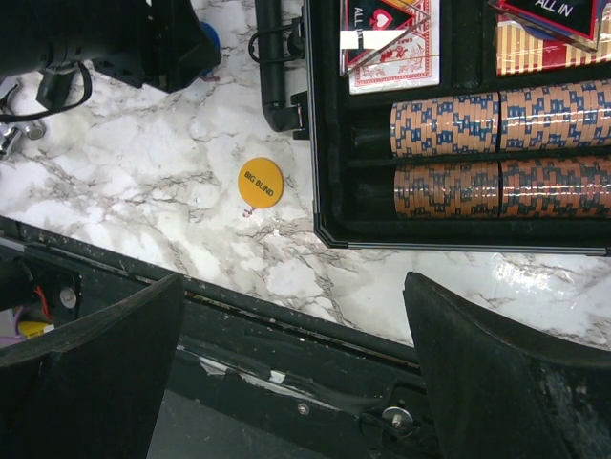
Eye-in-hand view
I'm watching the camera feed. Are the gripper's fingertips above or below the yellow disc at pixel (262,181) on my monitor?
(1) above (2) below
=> 2
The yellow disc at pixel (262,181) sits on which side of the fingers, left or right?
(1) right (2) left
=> 2
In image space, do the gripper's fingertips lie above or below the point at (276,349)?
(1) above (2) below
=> 1
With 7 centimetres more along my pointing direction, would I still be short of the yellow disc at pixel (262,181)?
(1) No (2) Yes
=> 2
